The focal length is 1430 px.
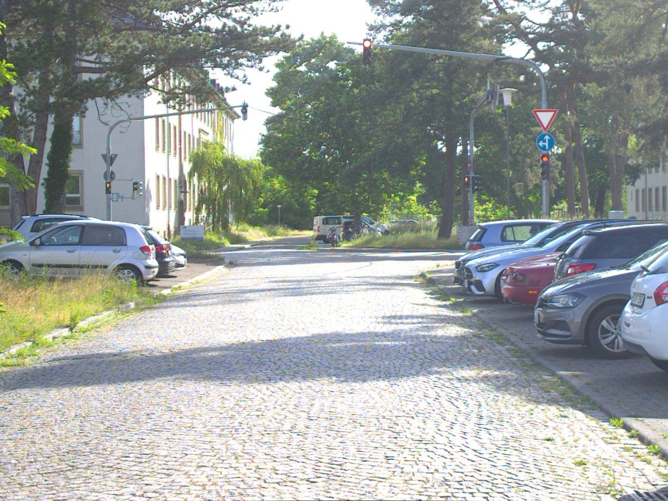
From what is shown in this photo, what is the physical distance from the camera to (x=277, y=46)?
50.4 meters

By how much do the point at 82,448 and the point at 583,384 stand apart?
5884 millimetres

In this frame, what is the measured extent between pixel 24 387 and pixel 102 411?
2317 mm

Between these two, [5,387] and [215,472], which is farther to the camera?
[5,387]

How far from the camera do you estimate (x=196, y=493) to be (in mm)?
8039

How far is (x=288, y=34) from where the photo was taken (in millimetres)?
49379

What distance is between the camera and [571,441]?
404 inches

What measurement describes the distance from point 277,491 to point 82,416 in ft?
11.3

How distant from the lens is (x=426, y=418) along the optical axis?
1097 cm

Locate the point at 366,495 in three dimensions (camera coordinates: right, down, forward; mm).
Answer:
(181, 1368, 8052)

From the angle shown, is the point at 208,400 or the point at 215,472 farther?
the point at 208,400

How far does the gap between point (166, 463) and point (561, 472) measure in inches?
98.4

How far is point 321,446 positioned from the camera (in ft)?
31.3

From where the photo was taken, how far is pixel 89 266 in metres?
30.5

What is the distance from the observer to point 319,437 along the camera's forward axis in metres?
10.0

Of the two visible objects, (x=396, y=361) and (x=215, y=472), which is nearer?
(x=215, y=472)

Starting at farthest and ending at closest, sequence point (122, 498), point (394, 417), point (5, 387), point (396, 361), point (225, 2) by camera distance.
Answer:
1. point (225, 2)
2. point (396, 361)
3. point (5, 387)
4. point (394, 417)
5. point (122, 498)

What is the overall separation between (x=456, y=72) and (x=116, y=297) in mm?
49891

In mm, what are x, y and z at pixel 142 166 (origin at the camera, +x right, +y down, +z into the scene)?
(-10635, -4617, 79574)

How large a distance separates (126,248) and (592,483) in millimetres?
22813

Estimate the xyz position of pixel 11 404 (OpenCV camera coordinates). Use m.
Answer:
(-2.73, 1.29, 12.12)

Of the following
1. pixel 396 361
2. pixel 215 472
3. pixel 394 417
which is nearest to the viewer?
pixel 215 472

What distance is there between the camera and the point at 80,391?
12.9 metres
